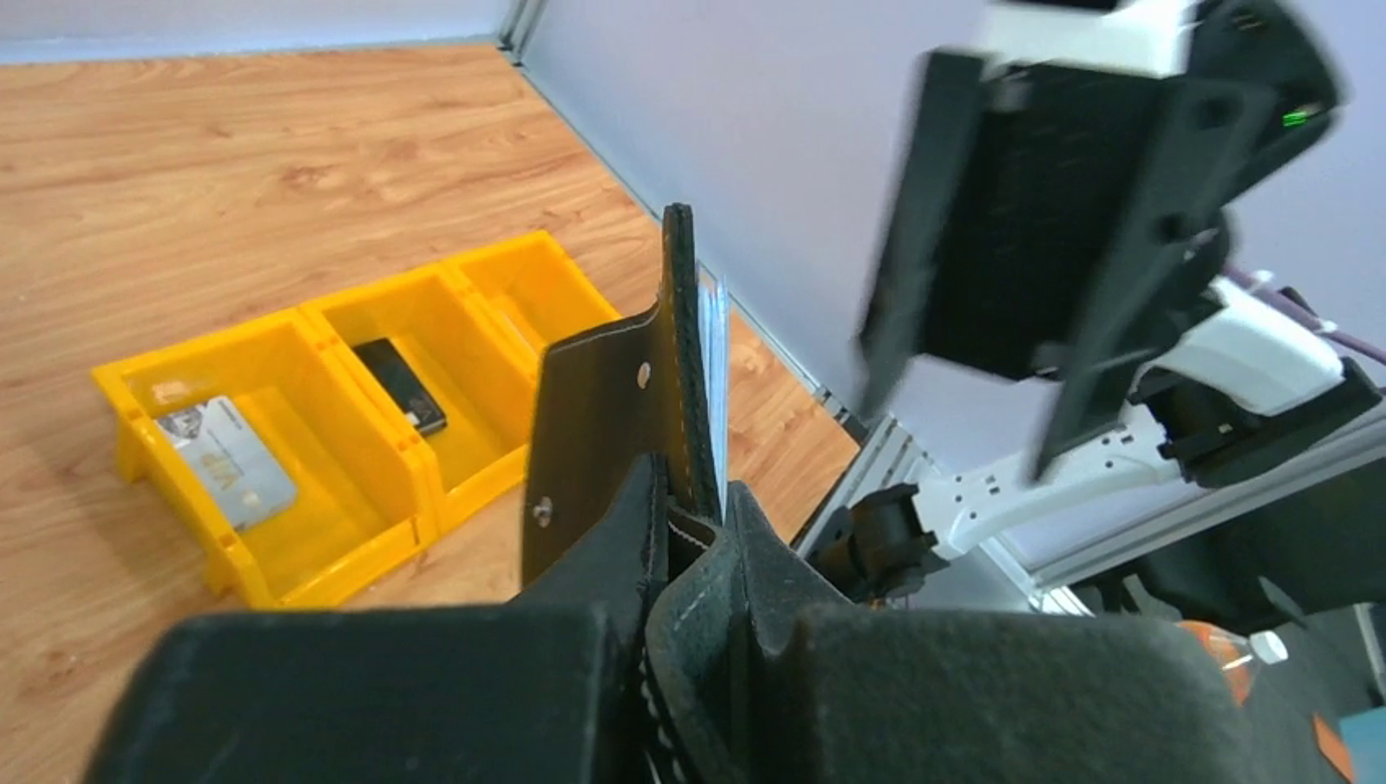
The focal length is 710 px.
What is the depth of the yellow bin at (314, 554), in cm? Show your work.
Real span ≈ 18.1 cm
Edges: (182, 345), (369, 582)
Span in the image = √((369 − 182)² + (582 − 345)²) = 302 px
Depth = focal length × real span / span in the image = 710 × 18.1 / 302 = 42.6 cm
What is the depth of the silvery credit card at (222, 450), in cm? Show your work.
Real span ≈ 8.9 cm
Edges: (191, 407), (270, 515)
Span in the image = √((270 − 191)² + (515 − 407)²) = 134 px
Depth = focal length × real span / span in the image = 710 × 8.9 / 134 = 47.2 cm
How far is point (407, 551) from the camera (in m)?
0.472
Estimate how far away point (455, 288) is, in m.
0.552
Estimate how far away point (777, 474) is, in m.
0.769
